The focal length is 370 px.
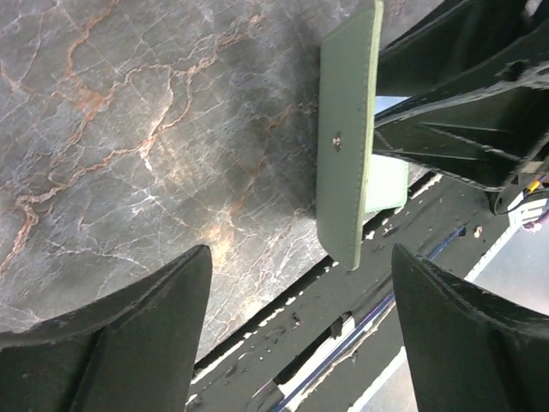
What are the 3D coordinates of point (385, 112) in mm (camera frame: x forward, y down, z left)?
(167, -43, -51)

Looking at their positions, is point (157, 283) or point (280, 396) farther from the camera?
point (280, 396)

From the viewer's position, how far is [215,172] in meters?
0.187

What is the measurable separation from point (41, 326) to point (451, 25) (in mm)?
197

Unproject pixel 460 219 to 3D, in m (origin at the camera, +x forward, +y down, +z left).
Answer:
(0.315, 0.012, -0.164)

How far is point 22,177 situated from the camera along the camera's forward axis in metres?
0.147

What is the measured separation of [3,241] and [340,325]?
196 millimetres

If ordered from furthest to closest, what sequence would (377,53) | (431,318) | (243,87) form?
(243,87) > (377,53) > (431,318)

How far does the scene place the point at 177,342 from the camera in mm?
110

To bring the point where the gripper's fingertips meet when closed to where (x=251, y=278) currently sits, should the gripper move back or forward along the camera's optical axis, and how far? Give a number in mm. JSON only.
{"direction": "forward", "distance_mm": 61}

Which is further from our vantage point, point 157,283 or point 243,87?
point 243,87

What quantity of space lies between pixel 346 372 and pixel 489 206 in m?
0.208

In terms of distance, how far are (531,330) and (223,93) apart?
0.159 meters

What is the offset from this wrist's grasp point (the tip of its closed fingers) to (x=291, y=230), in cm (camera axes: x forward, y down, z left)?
(7.0, -0.5, 0.0)

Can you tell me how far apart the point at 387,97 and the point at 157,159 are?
13.0cm

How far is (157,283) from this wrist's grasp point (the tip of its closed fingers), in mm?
61

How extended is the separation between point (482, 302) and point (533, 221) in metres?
0.398

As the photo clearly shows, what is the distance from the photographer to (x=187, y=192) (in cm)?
18.2

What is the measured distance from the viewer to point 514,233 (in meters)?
0.379

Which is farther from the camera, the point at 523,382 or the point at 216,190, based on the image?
the point at 216,190

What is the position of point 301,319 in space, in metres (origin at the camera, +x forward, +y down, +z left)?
(0.236, 0.072, -0.018)

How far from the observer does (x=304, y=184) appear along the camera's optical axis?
218 millimetres

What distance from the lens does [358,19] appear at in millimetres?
144

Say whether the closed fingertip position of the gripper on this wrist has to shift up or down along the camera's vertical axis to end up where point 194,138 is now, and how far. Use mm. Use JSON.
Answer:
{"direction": "up", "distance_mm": 51}

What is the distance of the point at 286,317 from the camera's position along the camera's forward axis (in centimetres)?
22.8

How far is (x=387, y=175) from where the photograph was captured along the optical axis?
0.237 metres

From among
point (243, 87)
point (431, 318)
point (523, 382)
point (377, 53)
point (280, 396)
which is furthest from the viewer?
point (280, 396)
